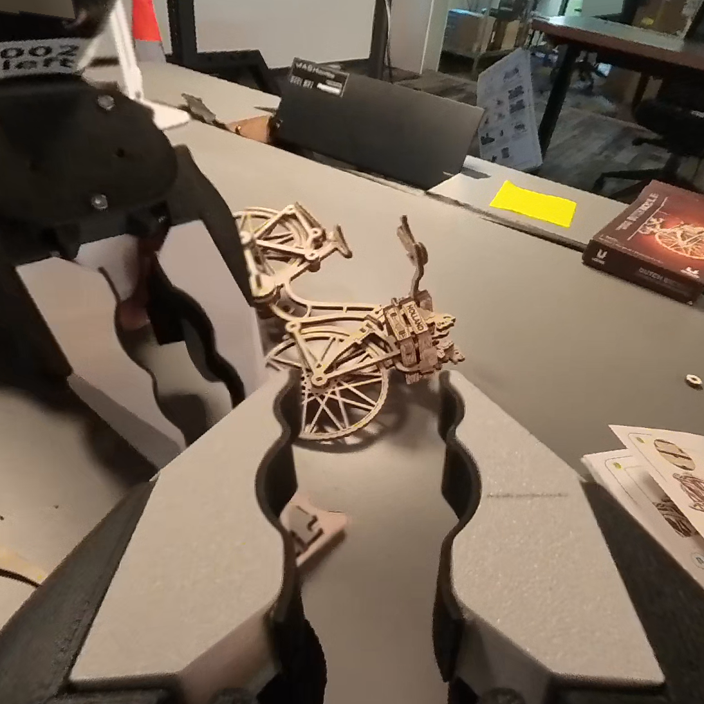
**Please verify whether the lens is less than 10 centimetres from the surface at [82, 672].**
yes

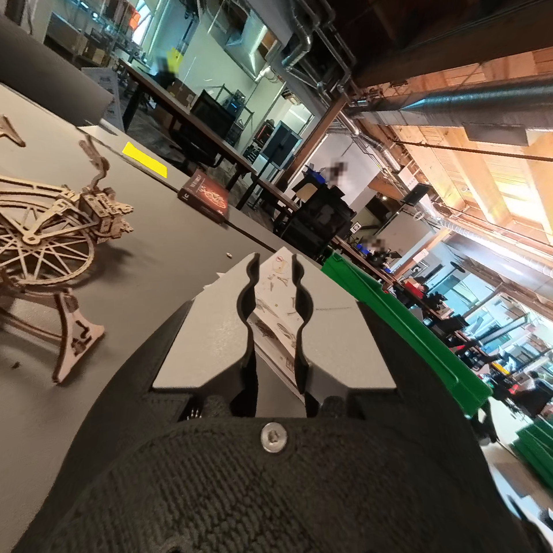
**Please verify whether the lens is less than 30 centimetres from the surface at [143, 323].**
yes

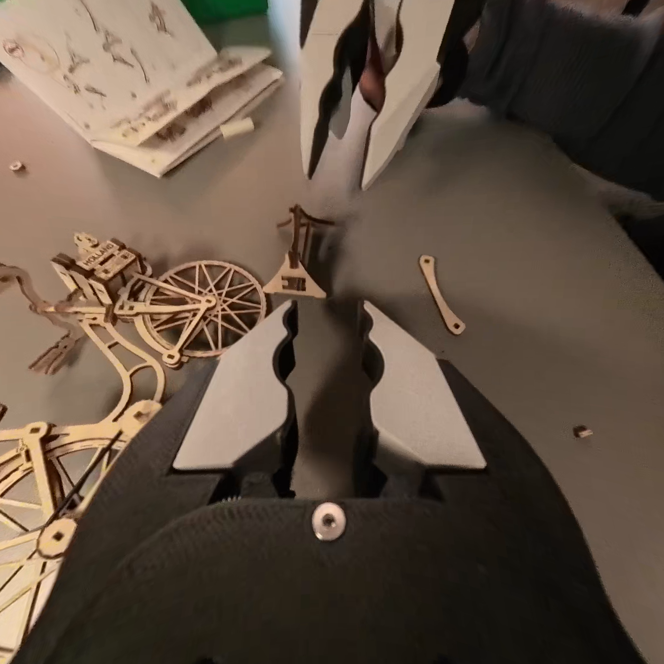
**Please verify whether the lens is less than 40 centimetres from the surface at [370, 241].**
yes

